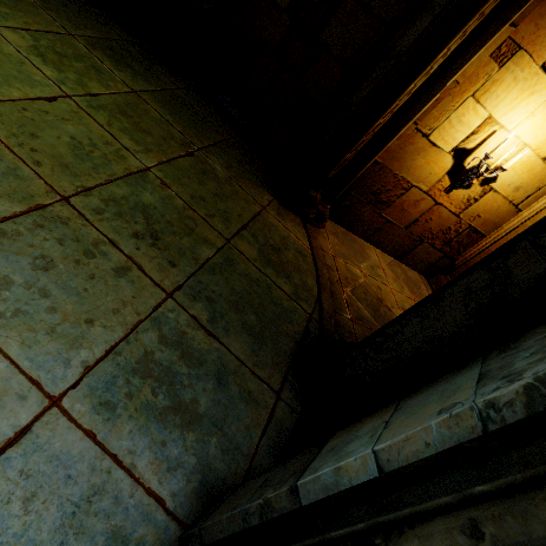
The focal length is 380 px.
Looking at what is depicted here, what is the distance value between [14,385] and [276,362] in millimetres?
1888

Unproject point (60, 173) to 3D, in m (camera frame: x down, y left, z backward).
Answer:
(-0.81, 1.74, -2.88)

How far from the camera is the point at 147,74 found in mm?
5103

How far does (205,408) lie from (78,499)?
0.88 metres

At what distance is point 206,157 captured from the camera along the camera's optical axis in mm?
4639

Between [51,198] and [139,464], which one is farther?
[51,198]

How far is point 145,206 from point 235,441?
208 centimetres

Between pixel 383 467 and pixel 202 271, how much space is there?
233 cm

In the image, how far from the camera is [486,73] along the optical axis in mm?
4648

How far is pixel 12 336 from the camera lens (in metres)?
1.95

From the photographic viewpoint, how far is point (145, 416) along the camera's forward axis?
7.15 ft

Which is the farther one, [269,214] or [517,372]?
[269,214]

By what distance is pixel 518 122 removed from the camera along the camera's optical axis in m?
5.12

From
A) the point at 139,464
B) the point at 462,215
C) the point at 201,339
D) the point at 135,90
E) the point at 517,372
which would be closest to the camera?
the point at 517,372

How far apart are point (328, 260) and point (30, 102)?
12.4ft

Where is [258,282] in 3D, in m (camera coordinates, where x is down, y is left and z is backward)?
(0.08, 0.15, -3.69)

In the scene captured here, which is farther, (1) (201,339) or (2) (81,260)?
(1) (201,339)

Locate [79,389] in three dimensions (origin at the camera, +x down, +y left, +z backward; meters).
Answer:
(0.64, 1.07, -2.02)

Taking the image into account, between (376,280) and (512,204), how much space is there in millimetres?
2437

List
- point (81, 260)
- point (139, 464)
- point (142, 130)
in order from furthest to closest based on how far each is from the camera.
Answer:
point (142, 130), point (81, 260), point (139, 464)

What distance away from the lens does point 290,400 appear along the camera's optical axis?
3.01 m

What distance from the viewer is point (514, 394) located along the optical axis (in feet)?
3.30

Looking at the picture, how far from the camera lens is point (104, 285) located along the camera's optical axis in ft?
8.27
